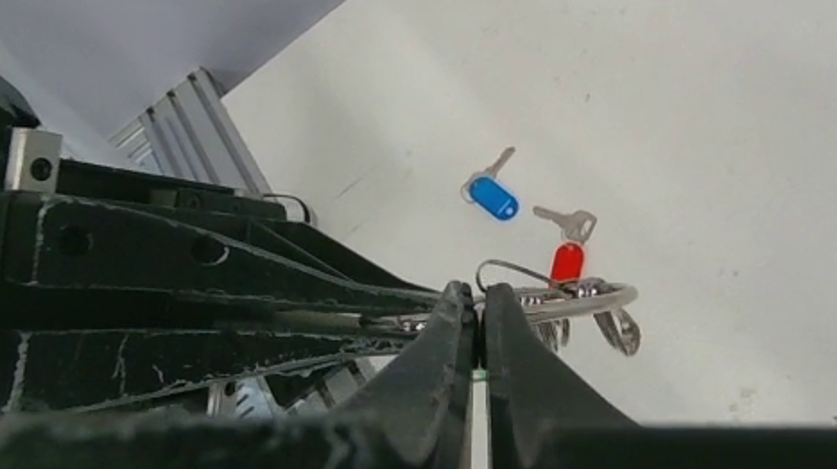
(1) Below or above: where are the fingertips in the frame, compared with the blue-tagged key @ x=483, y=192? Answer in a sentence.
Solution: The fingertips appear below the blue-tagged key @ x=483, y=192 in the frame.
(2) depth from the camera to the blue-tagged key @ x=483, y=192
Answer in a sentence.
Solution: Relative to the camera, the blue-tagged key @ x=483, y=192 sits at a depth of 22.7 inches.
